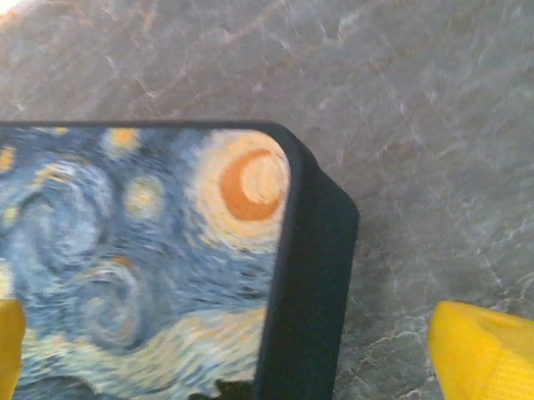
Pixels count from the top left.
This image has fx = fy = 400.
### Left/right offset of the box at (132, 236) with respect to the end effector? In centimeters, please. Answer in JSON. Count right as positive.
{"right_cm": -2.9}

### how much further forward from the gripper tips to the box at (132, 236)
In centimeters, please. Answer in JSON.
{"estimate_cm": 3.2}

